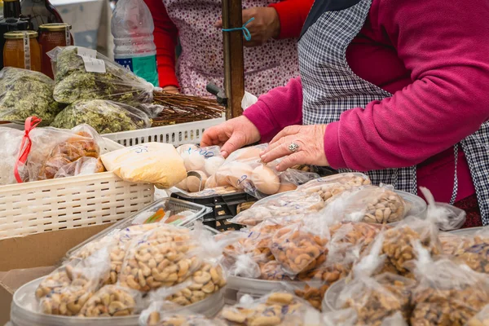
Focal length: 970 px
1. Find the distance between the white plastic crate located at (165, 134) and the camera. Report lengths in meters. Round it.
2.3
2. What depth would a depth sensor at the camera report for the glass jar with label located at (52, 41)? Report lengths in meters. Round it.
2.5
